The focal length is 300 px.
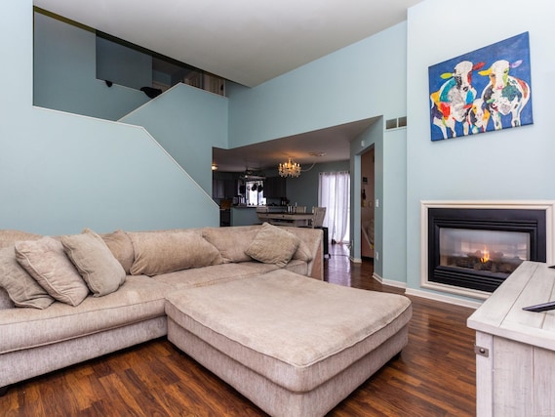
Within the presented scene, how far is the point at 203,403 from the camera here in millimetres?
1532

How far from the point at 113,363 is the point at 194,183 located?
3.77m

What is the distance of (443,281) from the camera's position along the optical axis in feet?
11.1

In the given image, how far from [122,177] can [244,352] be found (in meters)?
3.92

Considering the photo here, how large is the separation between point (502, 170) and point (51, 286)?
385 centimetres

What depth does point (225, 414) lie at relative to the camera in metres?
1.46

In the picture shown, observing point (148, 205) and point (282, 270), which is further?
point (148, 205)

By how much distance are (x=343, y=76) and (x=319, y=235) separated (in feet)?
8.46

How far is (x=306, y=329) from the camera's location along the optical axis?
1.46 metres

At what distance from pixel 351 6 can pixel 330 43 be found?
0.85 metres

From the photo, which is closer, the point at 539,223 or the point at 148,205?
the point at 539,223

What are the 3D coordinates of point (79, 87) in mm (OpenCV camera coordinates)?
(-3919, -2389, 5803)

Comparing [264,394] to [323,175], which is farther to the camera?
[323,175]

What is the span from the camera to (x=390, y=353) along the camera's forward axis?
191 centimetres

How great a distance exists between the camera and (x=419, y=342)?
7.64 ft

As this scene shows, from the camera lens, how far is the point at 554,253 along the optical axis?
2728 millimetres

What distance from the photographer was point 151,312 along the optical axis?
6.77 feet

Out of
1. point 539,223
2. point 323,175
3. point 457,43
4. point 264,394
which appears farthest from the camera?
point 323,175

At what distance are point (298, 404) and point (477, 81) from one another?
11.1ft

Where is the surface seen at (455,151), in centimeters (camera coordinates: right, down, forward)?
(190, -61, 332)

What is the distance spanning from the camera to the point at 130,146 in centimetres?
454

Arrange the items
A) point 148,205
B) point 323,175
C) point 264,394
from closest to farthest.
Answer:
1. point 264,394
2. point 148,205
3. point 323,175

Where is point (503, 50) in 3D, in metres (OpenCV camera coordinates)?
(2.14, -1.50, 2.95)
